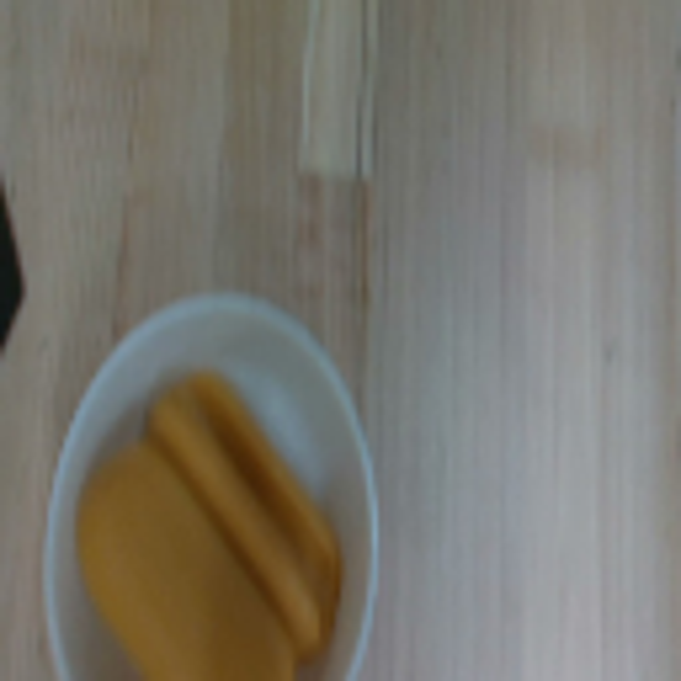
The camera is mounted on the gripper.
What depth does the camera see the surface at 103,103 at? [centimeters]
approx. 31.2 centimeters
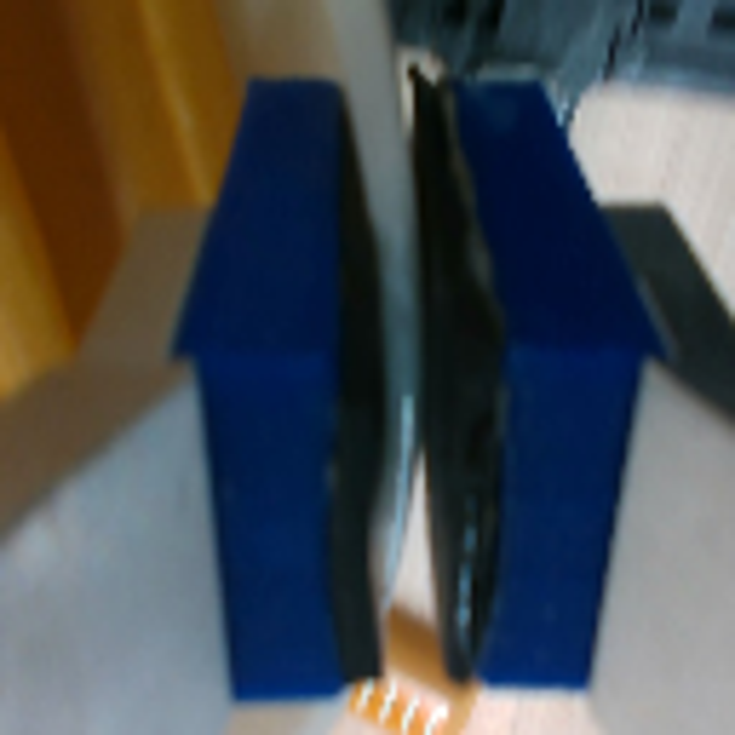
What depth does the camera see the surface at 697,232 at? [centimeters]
approx. 34.2 centimeters
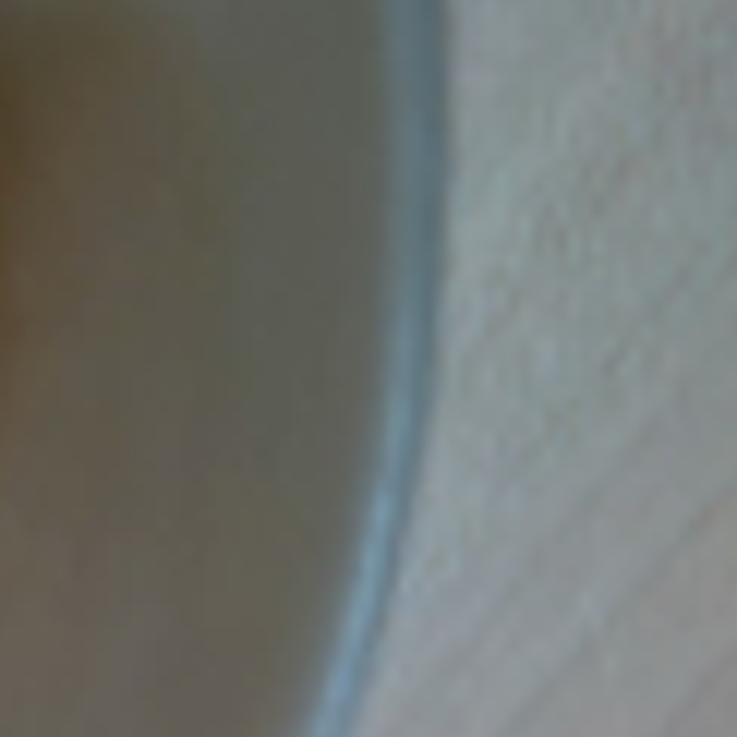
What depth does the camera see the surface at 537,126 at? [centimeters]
approx. 12.0 centimeters
